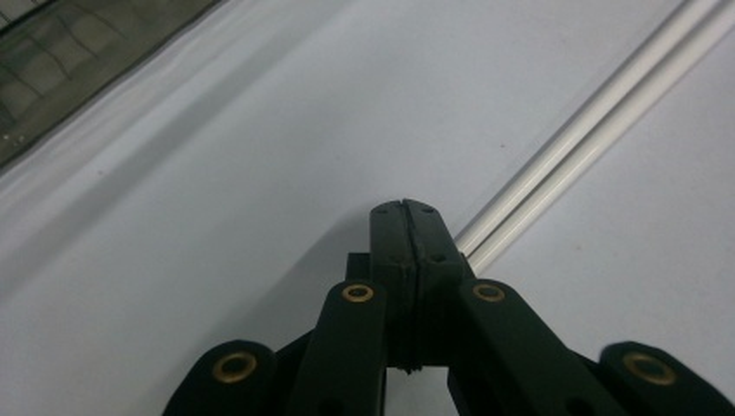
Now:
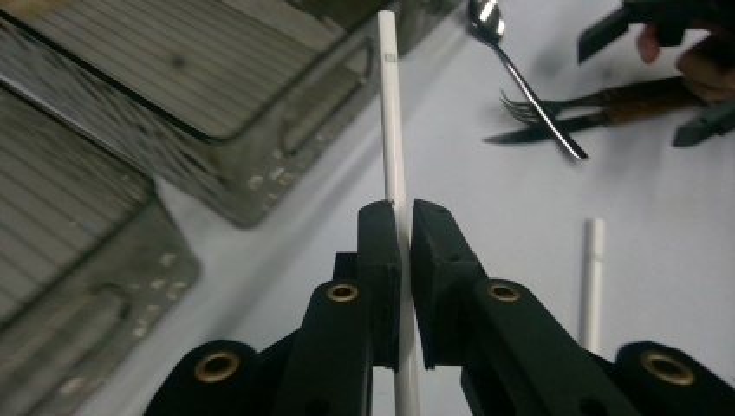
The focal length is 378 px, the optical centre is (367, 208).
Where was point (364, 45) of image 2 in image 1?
out of view
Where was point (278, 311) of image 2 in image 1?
[364, 23]
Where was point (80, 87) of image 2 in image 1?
out of view
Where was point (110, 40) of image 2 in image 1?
out of view
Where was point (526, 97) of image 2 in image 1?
out of view
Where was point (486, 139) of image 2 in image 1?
out of view
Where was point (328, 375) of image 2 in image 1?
on the gripper
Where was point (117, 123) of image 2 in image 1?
out of view
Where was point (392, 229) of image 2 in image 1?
on the gripper
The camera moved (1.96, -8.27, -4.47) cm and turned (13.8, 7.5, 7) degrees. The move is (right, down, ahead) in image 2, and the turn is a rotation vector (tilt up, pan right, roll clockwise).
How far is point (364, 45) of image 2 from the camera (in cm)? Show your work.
Match in image 1: out of view, so can't triangulate
Estimated depth ≈ 20.7 cm
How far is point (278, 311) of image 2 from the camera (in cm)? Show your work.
Match in image 1: (364, 23)
Lens distortion: small
Without the rotation = (364, 23) rotated by (-13.8, -7.5, -7) degrees = (301, 129)
Disparity in y = 129 - 311 = -182 px
Pixels from centre = 129 - 208 = -79 px
Depth = (focal length × move down - pixels from centre × move ahead) / disparity = (378 × (-8.27) - (-79) × (-4.47)) / (-182) = (-3126.06 - 353.13) / (-182) = -3479.19 / (-182) = 19.1 cm
